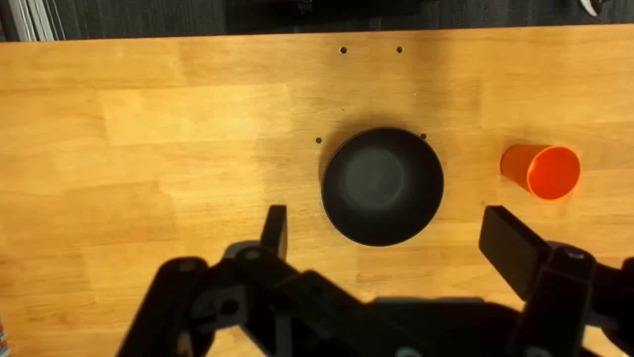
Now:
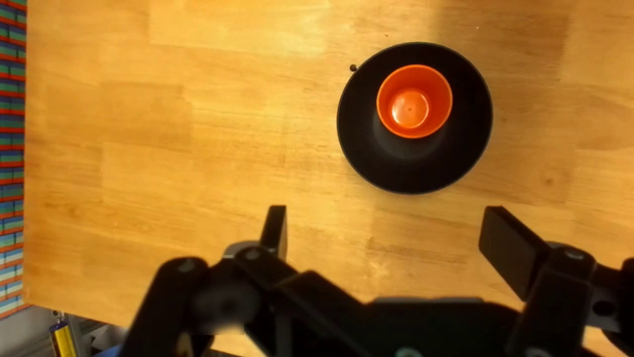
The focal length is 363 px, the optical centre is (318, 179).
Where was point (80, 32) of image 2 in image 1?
[26, 146]
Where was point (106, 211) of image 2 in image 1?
[102, 309]
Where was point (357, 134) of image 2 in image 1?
[335, 199]
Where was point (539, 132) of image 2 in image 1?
[472, 167]
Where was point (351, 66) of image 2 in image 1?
[317, 139]
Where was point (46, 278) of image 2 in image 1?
out of view
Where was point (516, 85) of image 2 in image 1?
[451, 135]
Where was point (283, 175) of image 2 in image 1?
hidden
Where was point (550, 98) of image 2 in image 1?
[476, 141]
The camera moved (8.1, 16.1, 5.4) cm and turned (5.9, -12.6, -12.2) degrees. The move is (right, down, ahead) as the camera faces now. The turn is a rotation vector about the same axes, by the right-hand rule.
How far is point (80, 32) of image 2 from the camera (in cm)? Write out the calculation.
Match in image 1: (26, 146)
Lens distortion: small
Corrected for the turn = (26, 146) rotated by (-5.9, 12.6, 12.2) degrees = (149, 140)
Disparity in y = 140 − 32 = 108 px
Pixels from centre = 140 − 179 = -39 px
Depth = (focal length × move down − pixels from centre × move ahead) / disparity = (363 × 16.1 − (-39) × 5.4) / 108 = (5844.3 − (-210.6)) / 108 = 6054.9 / 108 = 56.1 cm
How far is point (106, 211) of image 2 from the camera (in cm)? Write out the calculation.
Match in image 1: (102, 309)
Lens distortion: small
Corrected for the turn = (102, 309) rotated by (-5.9, 12.6, 12.2) degrees = (169, 298)
Disparity in y = 298 − 211 = 87 px
Pixels from centre = 298 − 179 = 119 px
Depth = (focal length × move down − pixels from centre × move ahead) / disparity = (363 × 16.1 − 119 × 5.4) / 87 = (5844.3 − 642.6) / 87 = 5201.7 / 87 = 59.8 cm
